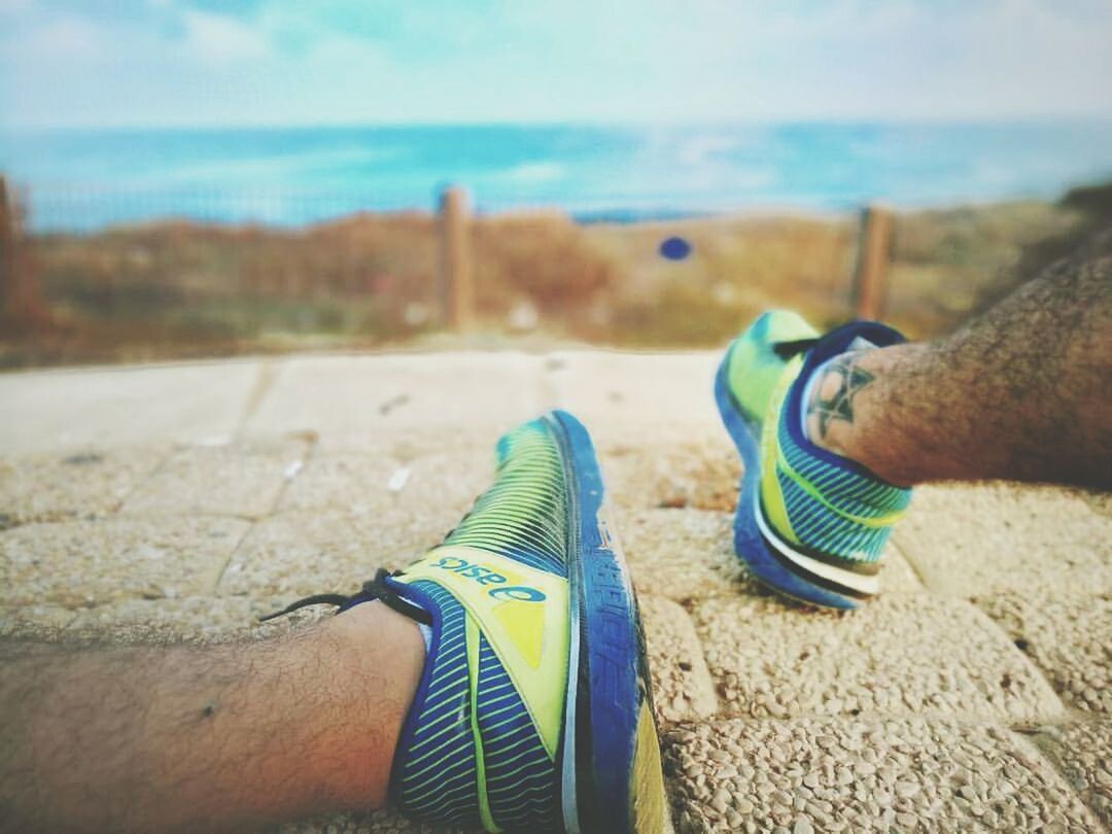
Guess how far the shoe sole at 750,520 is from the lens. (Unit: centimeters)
Depth: 61.8cm.
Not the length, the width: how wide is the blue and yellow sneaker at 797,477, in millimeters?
About 106mm.
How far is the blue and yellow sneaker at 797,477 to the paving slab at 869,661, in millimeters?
I get 115mm.
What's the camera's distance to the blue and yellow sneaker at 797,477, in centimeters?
57.9cm.
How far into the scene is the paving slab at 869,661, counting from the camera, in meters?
I'd estimate 0.552m.
